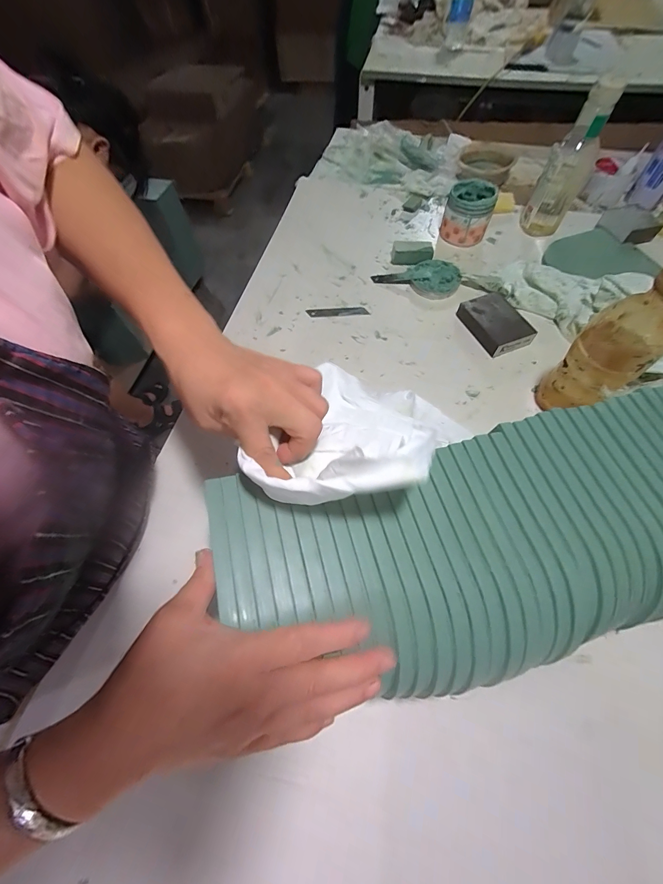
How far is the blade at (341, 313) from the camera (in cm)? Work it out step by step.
Endpoints: (306, 314), (367, 311)
Actual size ~ 10.1 cm
Apparent size = sqrt((367 - 306)**2 + (314 - 311)**2) = 61 px
Focal length ~ 340 px
Depth = focal length * actual size / apparent size = 340 * 10.1 / 61 = 56.3 cm
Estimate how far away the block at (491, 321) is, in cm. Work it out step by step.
Endpoints: (474, 298), (518, 349)
Actual size ~ 10.2 cm
Apparent size = sqrt((518 - 474)**2 + (349 - 298)**2) = 67 px
Depth = focal length * actual size / apparent size = 340 * 10.2 / 67 = 51.8 cm
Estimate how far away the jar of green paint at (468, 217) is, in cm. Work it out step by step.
Endpoints: (478, 178), (456, 247)
Actual size ~ 13.0 cm
Apparent size = sqrt((478 - 456)**2 + (247 - 178)**2) = 72 px
Depth = focal length * actual size / apparent size = 340 * 13.0 / 72 = 61.4 cm
